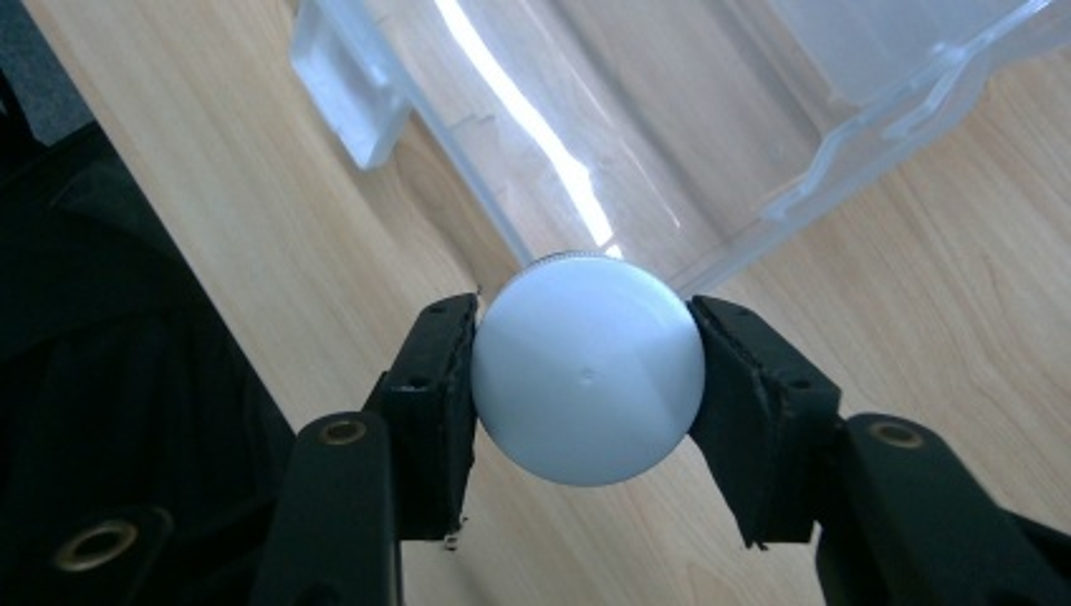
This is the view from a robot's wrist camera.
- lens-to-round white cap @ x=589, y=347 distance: 3.4 inches
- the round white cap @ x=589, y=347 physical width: 1.5 inches
